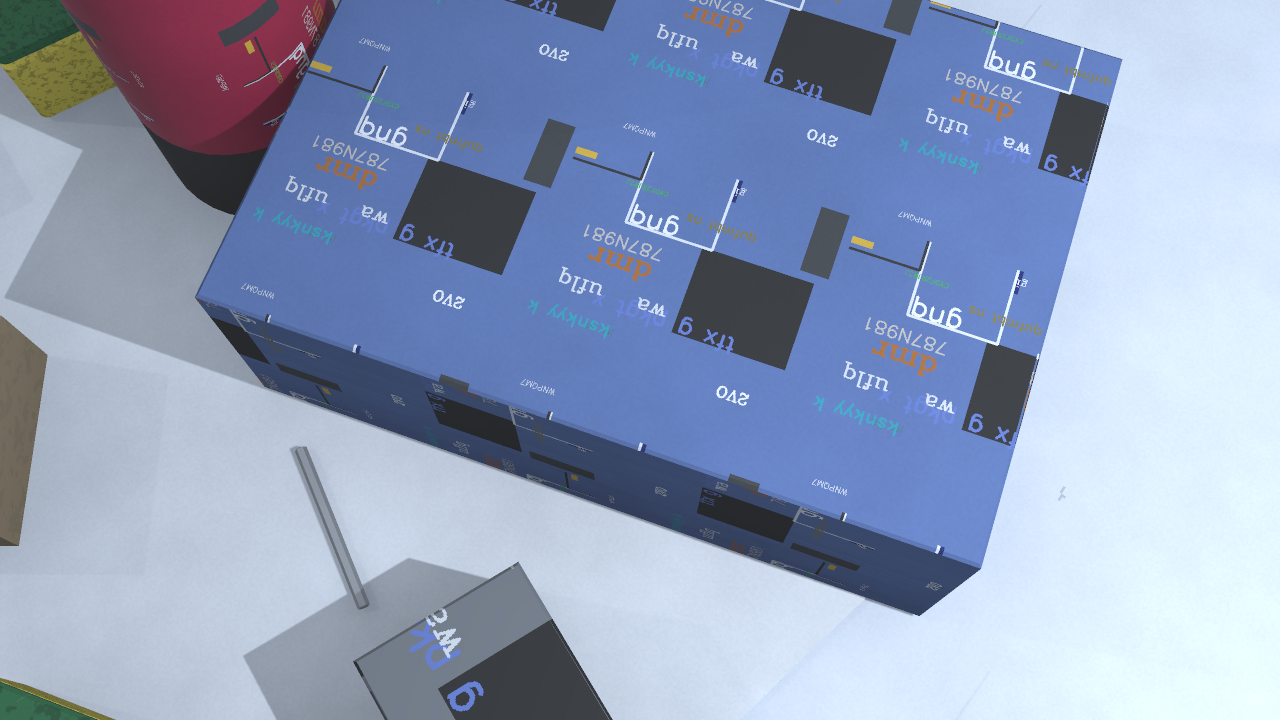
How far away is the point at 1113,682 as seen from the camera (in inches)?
14.71

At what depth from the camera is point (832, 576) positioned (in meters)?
0.368

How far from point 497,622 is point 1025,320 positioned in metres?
0.142

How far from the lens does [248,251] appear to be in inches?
13.10

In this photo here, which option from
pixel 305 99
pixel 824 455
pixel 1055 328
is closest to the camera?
pixel 824 455

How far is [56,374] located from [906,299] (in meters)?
0.234

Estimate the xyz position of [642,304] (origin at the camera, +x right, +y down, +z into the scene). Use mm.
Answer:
(1, -13, 330)

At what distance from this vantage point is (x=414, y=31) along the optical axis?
0.352 metres

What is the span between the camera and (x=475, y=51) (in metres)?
0.351

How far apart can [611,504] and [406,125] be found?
113 millimetres

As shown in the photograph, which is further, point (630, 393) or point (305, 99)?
point (305, 99)

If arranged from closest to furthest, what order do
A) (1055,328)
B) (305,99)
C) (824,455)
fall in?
(824,455)
(305,99)
(1055,328)

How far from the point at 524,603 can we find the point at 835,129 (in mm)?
136

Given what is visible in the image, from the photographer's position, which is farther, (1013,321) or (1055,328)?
(1055,328)

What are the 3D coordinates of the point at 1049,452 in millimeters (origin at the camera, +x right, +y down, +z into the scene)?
(113, 26, 394)

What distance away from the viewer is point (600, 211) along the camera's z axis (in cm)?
33.7

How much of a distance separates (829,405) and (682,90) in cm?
8.7

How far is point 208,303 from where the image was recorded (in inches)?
13.02

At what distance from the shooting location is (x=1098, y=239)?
415 mm

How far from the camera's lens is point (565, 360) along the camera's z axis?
0.325 m

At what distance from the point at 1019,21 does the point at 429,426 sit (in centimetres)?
22.1

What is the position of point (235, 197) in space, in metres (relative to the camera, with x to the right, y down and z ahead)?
(-0.113, -0.046, 0.399)

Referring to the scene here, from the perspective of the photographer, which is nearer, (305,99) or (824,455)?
(824,455)
